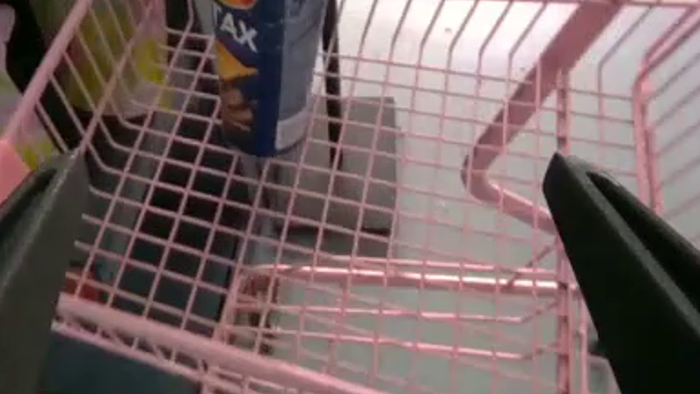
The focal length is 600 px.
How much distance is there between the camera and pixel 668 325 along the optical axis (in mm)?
88

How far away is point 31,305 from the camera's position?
0.283 ft

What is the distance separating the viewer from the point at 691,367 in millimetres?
83

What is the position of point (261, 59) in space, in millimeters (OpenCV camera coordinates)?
(-52, -80, 346)

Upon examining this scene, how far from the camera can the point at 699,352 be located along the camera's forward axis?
81 mm

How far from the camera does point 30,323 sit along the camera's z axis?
3.36 inches

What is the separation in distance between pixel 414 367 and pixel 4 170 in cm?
76.2

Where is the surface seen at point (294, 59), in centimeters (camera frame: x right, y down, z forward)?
(-3.4, -8.1, 35.4)

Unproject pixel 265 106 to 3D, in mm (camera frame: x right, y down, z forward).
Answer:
(-55, -58, 385)

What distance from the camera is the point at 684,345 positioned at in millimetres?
84

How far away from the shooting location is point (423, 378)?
0.949m

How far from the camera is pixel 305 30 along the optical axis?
0.340m

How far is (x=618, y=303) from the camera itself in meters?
0.100
